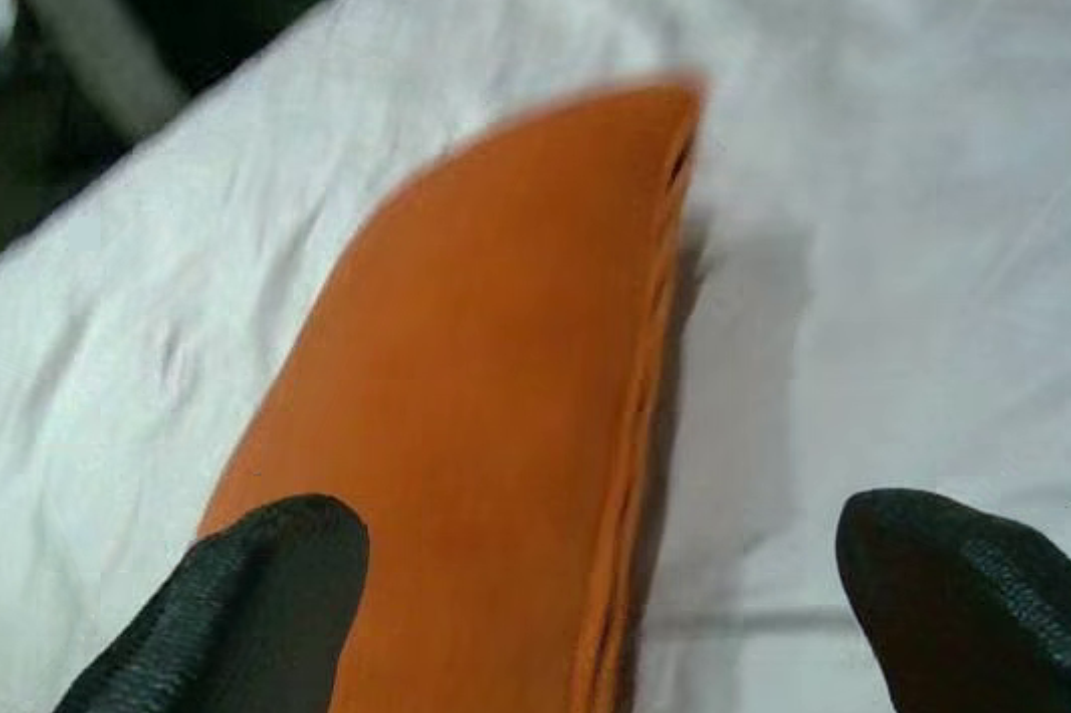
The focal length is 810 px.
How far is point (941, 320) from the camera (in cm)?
35.9
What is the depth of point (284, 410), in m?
0.31
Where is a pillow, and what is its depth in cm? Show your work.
Position in the image: (463, 390)
Edge pixels: (220, 487), (633, 540)
Size in pixels = sqrt((633 - 220)^2 + (540 - 487)^2) = 416 px
Physical size: about 14.7 cm
Distance = focal length * physical size / size in pixels = 810 * 14.7 / 416 = 28.6 cm
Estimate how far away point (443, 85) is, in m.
0.70
